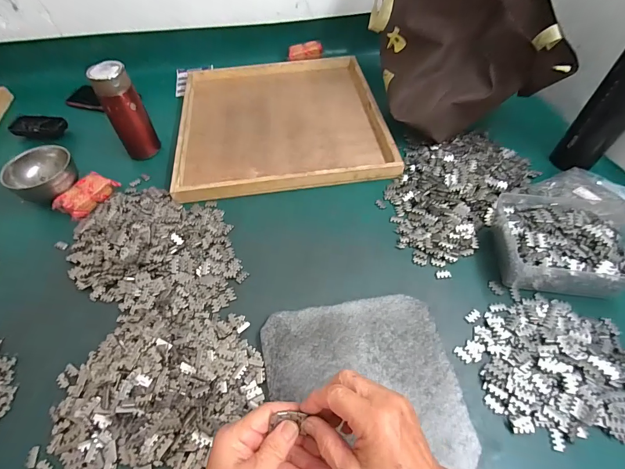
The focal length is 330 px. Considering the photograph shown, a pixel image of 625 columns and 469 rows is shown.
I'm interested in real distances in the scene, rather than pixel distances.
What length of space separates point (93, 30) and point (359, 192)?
0.754 meters

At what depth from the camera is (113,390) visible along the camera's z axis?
349 mm

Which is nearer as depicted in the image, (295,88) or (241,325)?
(241,325)

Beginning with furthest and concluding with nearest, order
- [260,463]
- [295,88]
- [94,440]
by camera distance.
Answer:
[295,88]
[94,440]
[260,463]

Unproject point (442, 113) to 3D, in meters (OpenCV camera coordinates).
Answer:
(0.224, -0.209, 0.587)

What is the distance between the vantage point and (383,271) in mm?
485

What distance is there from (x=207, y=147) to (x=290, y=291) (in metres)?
0.343

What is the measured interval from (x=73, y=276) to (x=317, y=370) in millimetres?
381

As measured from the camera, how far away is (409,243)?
0.505 m

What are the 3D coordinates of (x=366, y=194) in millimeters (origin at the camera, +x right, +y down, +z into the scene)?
(91, -68, 575)

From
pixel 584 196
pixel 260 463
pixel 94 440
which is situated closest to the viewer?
pixel 260 463

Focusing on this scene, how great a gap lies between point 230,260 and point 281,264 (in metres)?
0.078

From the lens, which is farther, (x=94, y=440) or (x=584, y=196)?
(x=584, y=196)

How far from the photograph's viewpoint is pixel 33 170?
1.830 ft

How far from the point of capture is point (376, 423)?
0.783 feet

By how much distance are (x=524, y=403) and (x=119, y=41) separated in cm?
107.1

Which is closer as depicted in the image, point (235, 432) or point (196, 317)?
point (235, 432)

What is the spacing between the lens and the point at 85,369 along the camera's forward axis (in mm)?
386

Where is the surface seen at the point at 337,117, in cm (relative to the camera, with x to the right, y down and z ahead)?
(5.2, -24.7, 71.0)

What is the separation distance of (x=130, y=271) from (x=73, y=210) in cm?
17.7

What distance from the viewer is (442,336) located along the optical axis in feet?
1.384

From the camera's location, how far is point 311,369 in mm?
391

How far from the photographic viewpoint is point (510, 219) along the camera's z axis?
1.559 ft
